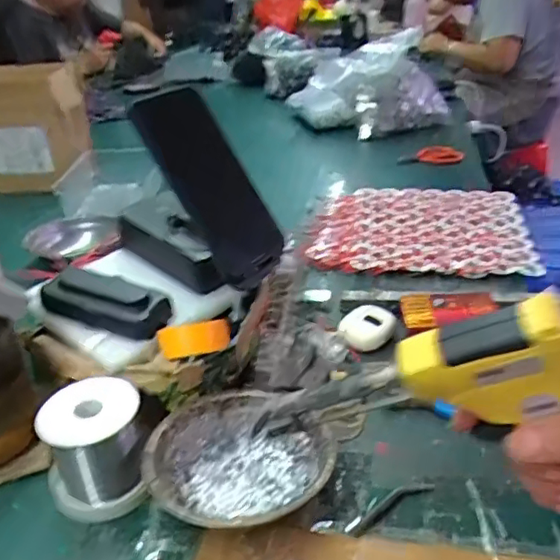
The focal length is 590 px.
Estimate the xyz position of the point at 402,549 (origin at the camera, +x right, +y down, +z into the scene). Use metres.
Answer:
(0.076, 0.168, 0.370)

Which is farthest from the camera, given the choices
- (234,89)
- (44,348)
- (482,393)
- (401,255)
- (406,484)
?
(234,89)

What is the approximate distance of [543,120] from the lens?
2.259 meters

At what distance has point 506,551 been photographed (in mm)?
371

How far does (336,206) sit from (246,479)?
1.687 feet

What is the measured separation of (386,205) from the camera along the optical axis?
0.819 meters

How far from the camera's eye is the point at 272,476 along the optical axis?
1.399 ft

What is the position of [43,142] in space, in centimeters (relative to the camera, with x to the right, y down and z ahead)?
(-38.4, -22.3, 96.4)

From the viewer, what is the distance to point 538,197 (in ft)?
6.099

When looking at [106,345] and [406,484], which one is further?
[106,345]

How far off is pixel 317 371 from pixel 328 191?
559 mm

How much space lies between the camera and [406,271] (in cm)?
68.1

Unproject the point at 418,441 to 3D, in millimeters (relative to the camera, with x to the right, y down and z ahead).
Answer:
(107, 125, 459)

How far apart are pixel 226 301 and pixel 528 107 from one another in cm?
197.3

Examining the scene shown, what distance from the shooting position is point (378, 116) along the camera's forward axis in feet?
4.063

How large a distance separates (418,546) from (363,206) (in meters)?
0.527

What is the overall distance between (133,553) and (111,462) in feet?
0.204

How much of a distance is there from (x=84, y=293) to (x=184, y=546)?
0.704 ft

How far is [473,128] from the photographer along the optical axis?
5.818ft

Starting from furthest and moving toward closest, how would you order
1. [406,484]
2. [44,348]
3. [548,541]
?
[44,348] → [406,484] → [548,541]

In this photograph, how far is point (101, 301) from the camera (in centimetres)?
48.1

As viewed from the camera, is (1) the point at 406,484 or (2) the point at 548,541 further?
(1) the point at 406,484

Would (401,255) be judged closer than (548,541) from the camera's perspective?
No
